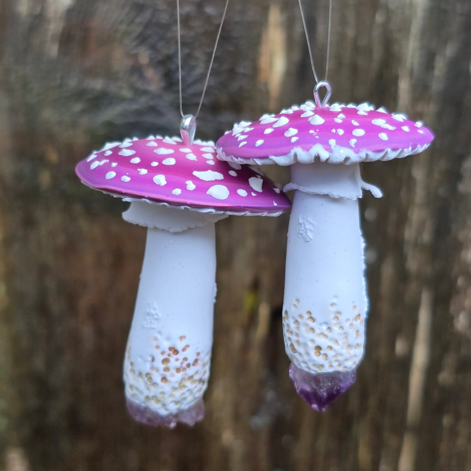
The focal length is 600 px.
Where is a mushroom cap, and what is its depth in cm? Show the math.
Pixel: (323, 137)
Edges: (216, 142), (431, 133)
Apparent span = √((431 - 216)² + (142 - 133)²) = 215 px
Physical span ≈ 4.7 cm
Depth = focal length × physical span / apparent span = 600 × 4.7 / 215 = 13.1 cm
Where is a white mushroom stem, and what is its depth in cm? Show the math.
Pixel: (172, 315)
Edges: (164, 424), (179, 209)
Apparent span = √((179 - 164)² + (424 - 209)²) = 216 px
Physical span ≈ 5.6 cm
Depth = focal length × physical span / apparent span = 600 × 5.6 / 216 = 15.6 cm
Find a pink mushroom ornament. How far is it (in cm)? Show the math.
Pixel: (324, 226)
Edges: (322, 409), (324, 82)
Apparent span = √((324 - 322)² + (409 - 82)²) = 327 px
Physical span ≈ 7.8 cm
Depth = focal length × physical span / apparent span = 600 × 7.8 / 327 = 14.3 cm
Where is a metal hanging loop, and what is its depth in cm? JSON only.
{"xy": [188, 129], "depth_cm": 15.6}
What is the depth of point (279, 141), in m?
0.13
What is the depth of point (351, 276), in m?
0.15
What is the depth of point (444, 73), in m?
0.18
